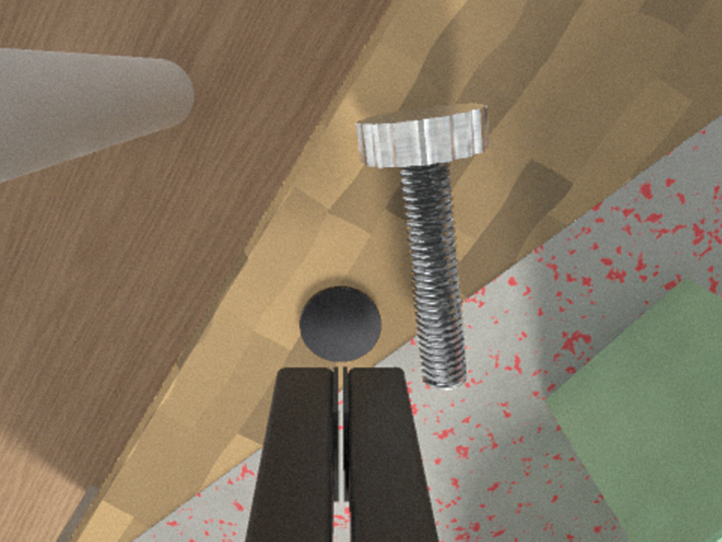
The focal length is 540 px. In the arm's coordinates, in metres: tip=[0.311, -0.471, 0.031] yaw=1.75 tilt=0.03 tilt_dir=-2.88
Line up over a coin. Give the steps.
Coin: pixel (340, 324)
Going straight down, the gripper lands at: (340, 342)
Error right in the picture ≈ 0.000 m
Error up in the picture ≈ 0.005 m
Picture right, in the arm's axes = (cos(yaw), sin(yaw)) = (cos(1.75), sin(1.75)) = (-0.178, 0.984)
Picture up, in the arm's axes = (-sin(yaw), cos(yaw)) = (-0.984, -0.178)
Move = error right × picture right + error up × picture up = 0.000 × (-0.178, 0.984) + 0.005 × (-0.984, -0.178) = (-0.005, -0.001) m
Goal = tip + move = (0.311, -0.471) + (-0.005, -0.001) = (0.306, -0.472) m
Distance to move = √((-0.005)² + (-0.001)²) = 0.005 m
Already lined up (within 0.02 m)? 0.005 < 0.02, so yes
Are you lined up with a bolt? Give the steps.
Bolt: pixel (430, 219)
Going straight down, the gripper lands at: (340, 342)
Error right in the picture ≈ 0.020 m
Error up in the picture ≈ 0.040 m
Picture right, in the arm's axes = (cos(yaw), sin(yaw)) = (cos(1.75), sin(1.75)) = (-0.178, 0.984)
Picture up, in the arm's axes = (-sin(yaw), cos(yaw)) = (-0.984, -0.178)
Move = error right × picture right + error up × picture up = 0.020 × (-0.178, 0.984) + 0.040 × (-0.984, -0.178) = (-0.043, 0.013) m
Goal = tip + move = (0.311, -0.471) + (-0.043, 0.013) = (0.268, -0.458) m
Distance to move = √((-0.043)² + 0.013²) = 0.045 m
Lined up (within 0.02 m)? 0.045 ≥ 0.02, so no
